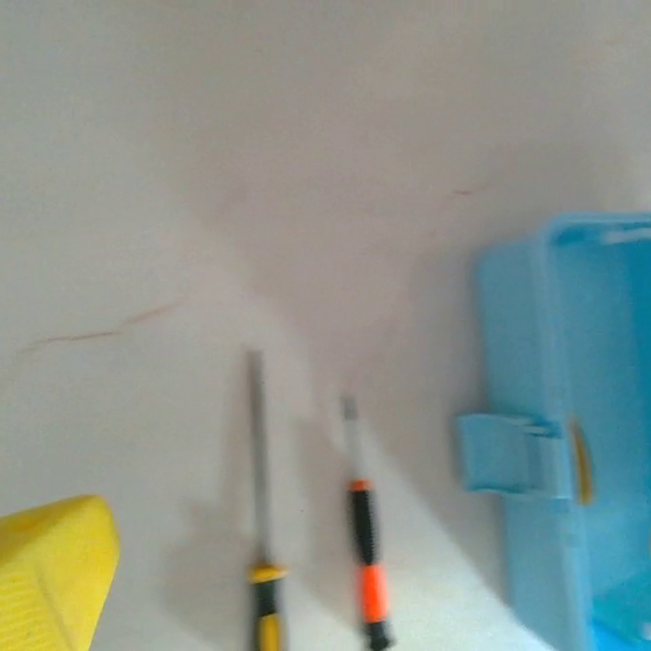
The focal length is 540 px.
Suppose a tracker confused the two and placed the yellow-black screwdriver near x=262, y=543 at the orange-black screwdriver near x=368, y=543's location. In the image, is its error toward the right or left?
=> right
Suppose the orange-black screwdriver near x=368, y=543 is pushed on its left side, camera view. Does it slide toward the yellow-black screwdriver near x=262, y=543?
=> no
